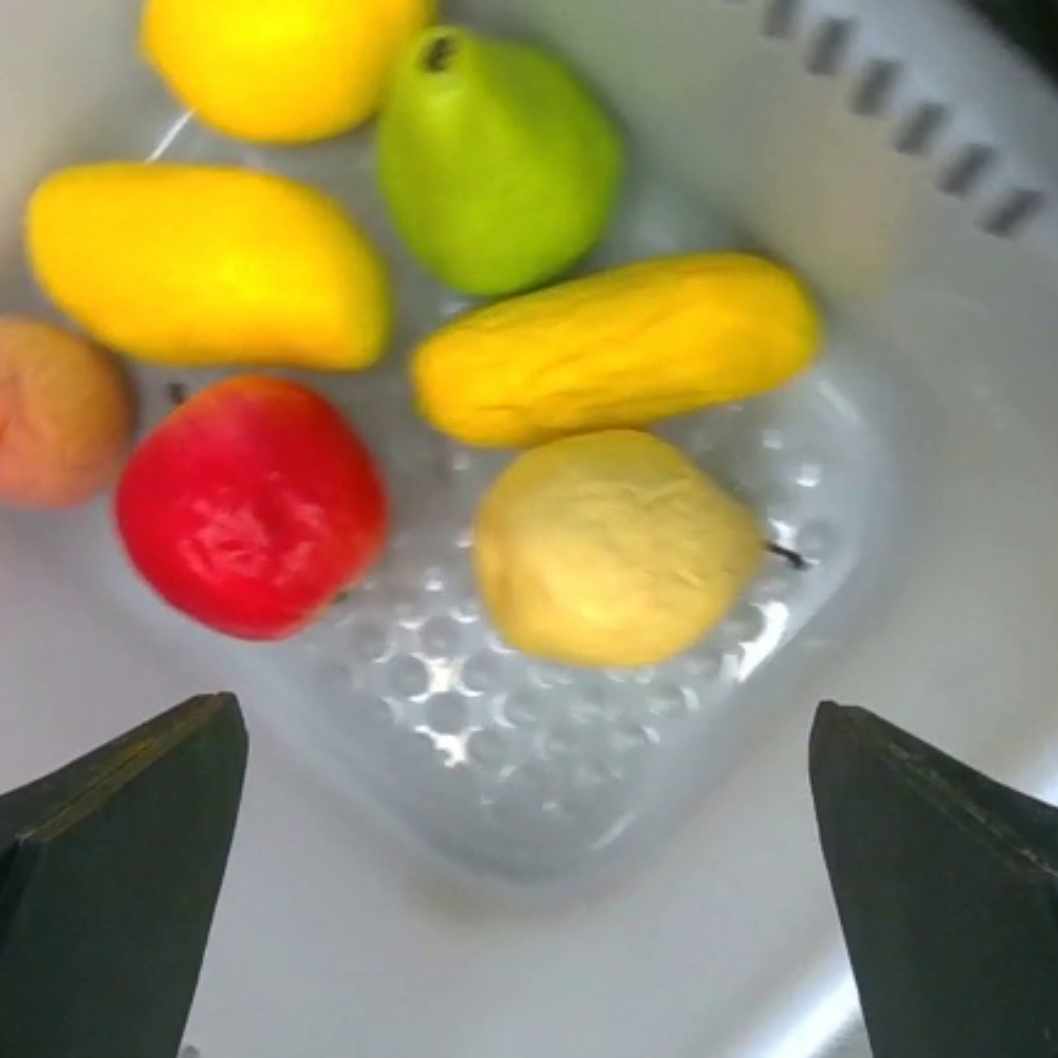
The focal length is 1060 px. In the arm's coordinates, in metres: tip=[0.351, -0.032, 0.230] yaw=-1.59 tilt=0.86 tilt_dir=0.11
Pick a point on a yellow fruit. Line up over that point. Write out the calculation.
Yellow fruit: pixel (208, 262)
Going straight down, the gripper lands at: (600, 645)
Error right in the picture ≈ -0.117 m
Error up in the picture ≈ 0.111 m
Picture right, in the arm's axes = (cos(yaw), sin(yaw)) = (cos(-1.59), sin(-1.59)) = (-0.019, -1.000)
Picture up, in the arm's axes = (-sin(yaw), cos(yaw)) = (1.000, -0.019)
Move = error right × picture right + error up × picture up = -0.117 × (-0.019, -1.000) + 0.111 × (1.000, -0.019) = (0.113, 0.115) m
New position = tip + move = (0.351, -0.032) + (0.113, 0.115) = (0.464, 0.083) m
Length of the move = √(0.113² + 0.115²) = 0.161 m
Lined up before the move (within 0.02 m)? 0.161 ≥ 0.02, so no
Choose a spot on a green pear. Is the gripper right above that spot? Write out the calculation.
Green pear: pixel (494, 128)
Going straight down, the gripper lands at: (600, 645)
Error right in the picture ≈ -0.027 m
Error up in the picture ≈ 0.134 m
Picture right, in the arm's axes = (cos(yaw), sin(yaw)) = (cos(-1.59), sin(-1.59)) = (-0.019, -1.000)
Picture up, in the arm's axes = (-sin(yaw), cos(yaw)) = (1.000, -0.019)
Move = error right × picture right + error up × picture up = -0.027 × (-0.019, -1.000) + 0.134 × (1.000, -0.019) = (0.135, 0.024) m
New position = tip + move = (0.351, -0.032) + (0.135, 0.024) = (0.486, -0.008) m
Length of the move = √(0.135² + 0.024²) = 0.137 m
Lined up (within 0.02 m)? 0.137 ≥ 0.02, so no
